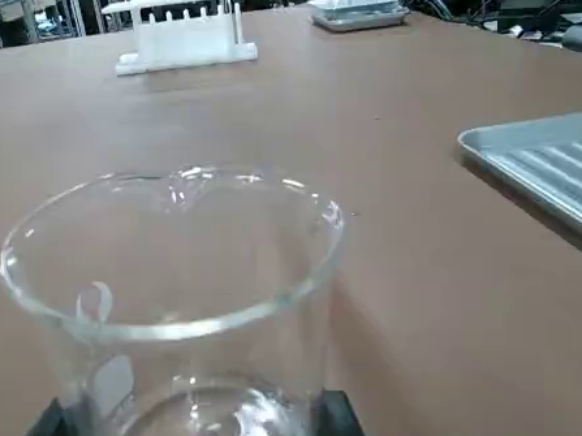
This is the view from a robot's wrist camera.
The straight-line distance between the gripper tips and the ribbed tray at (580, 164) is 31.4 cm.
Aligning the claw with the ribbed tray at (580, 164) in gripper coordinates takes 23.9 cm to the right and 7.4 cm up.
